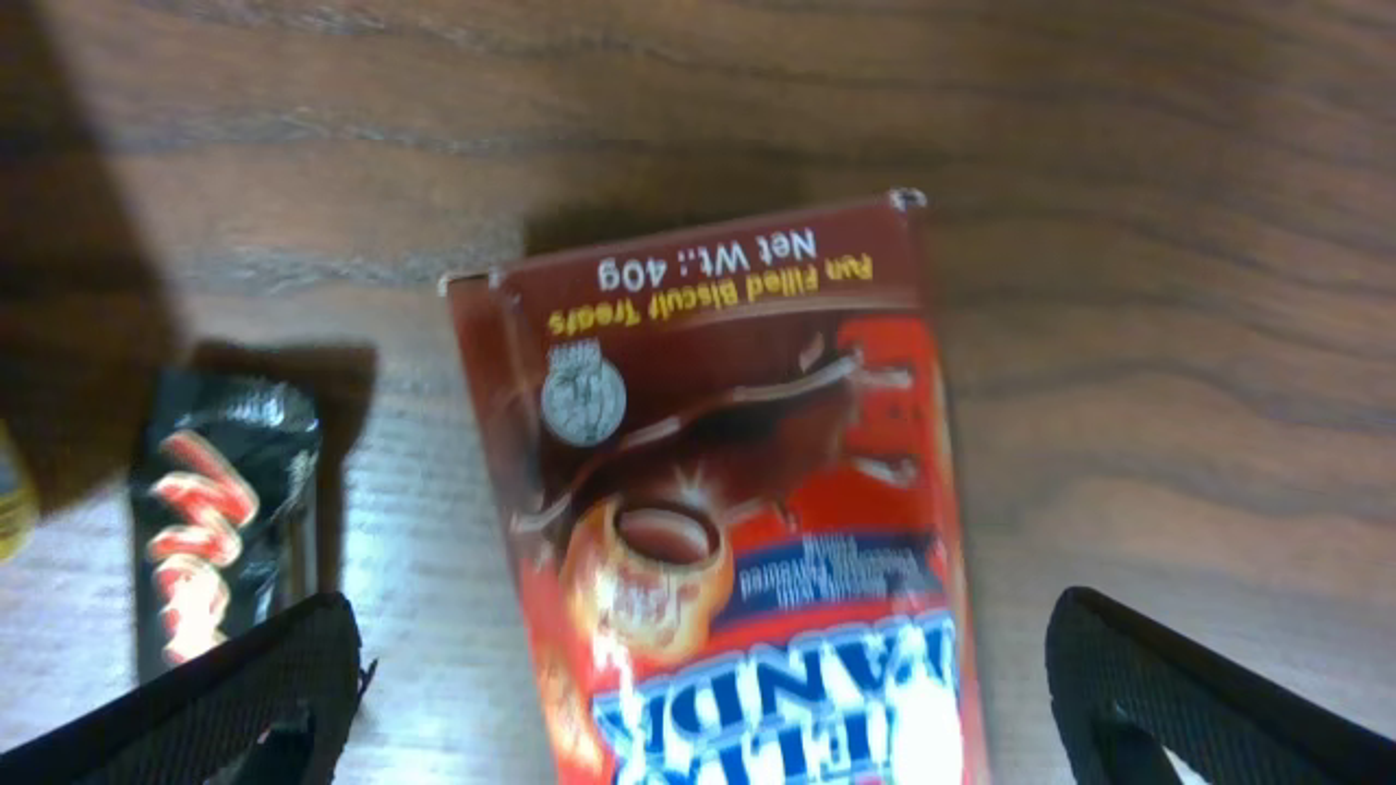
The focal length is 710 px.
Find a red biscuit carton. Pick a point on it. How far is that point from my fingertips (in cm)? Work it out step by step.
Where the fingertips would meet: at (690, 649), depth ≈ 9.5 cm
Red biscuit carton: at (705, 373), depth ≈ 9.7 cm
Forward = object depth - fingertip depth = 9.7 - 9.5 = 0.2 cm
Right of the fingertips ≈ 0.2 cm
Down from the fingertips ≈ -3.7 cm
Total distance = √(forward² + right² + down²) = √(0.2² + 0.2² + (-3.7)²) = 3.7 cm
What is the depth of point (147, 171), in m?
0.12
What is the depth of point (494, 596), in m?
0.14
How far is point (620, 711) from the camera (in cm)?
10.6
